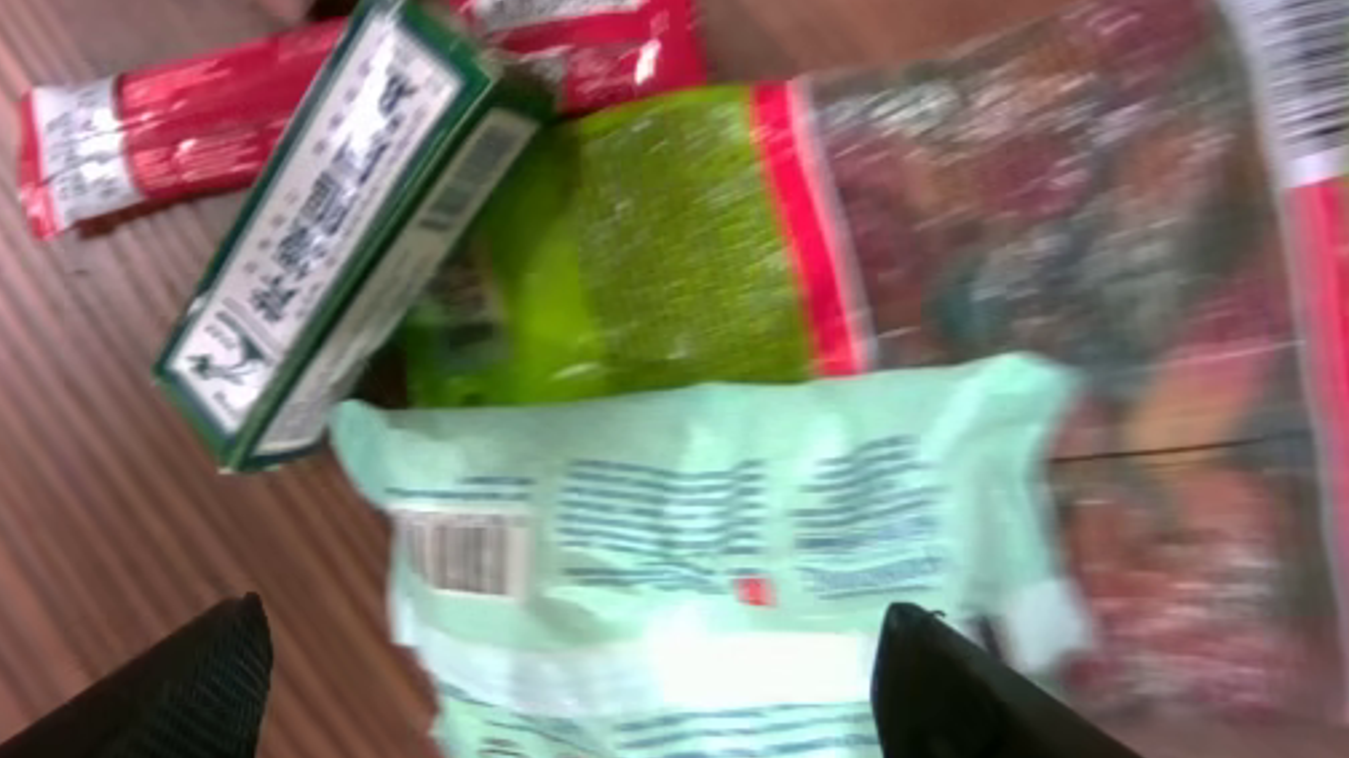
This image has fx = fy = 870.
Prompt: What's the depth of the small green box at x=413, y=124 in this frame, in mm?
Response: Roughly 147 mm

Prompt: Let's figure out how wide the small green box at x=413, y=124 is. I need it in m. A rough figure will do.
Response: Roughly 0.04 m

